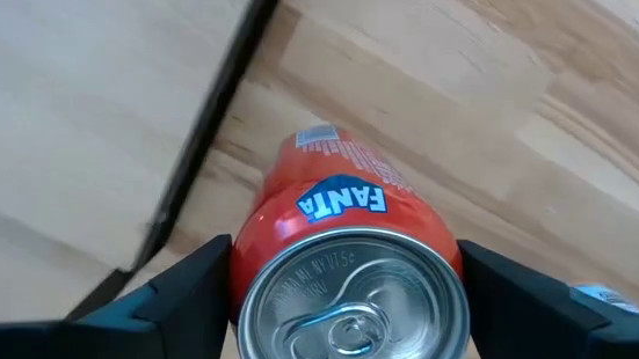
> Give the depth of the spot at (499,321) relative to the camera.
I'd say 8.4 cm.
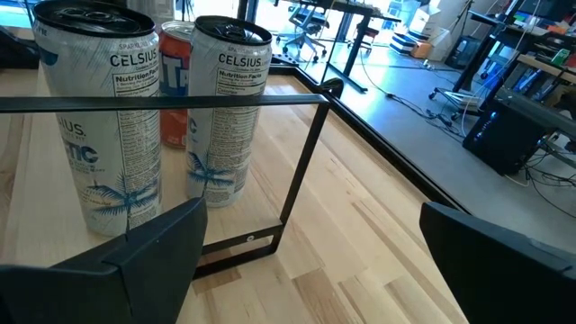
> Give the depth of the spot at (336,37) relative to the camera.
I'd say 352.5 cm.
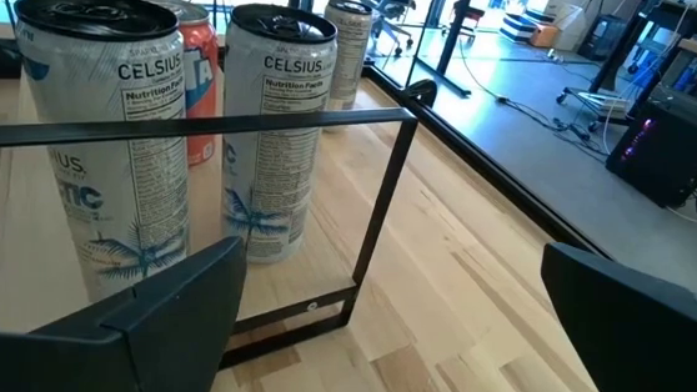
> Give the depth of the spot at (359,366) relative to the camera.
I'd say 28.8 cm.
